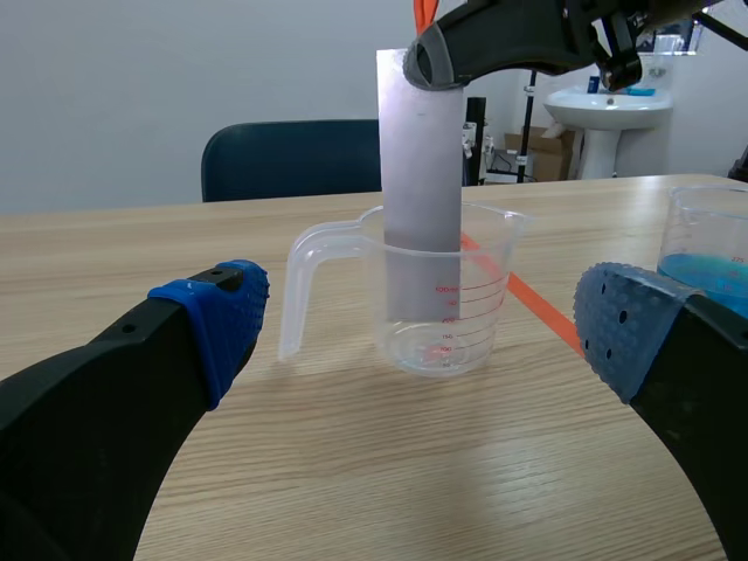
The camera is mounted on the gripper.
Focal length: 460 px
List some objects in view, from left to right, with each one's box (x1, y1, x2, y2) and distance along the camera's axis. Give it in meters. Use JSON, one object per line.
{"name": "dark blue chair", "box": [202, 120, 381, 202], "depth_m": 0.658}
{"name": "clear plastic measuring cup", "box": [279, 203, 527, 378], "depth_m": 0.237}
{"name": "orange tape strip", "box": [460, 233, 584, 356], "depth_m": 0.356}
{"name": "brown cardboard box", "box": [505, 126, 575, 181], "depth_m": 1.951}
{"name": "white pedestal sink", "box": [545, 86, 673, 179], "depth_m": 1.739}
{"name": "clear plastic measuring cup", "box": [658, 185, 748, 318], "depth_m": 0.308}

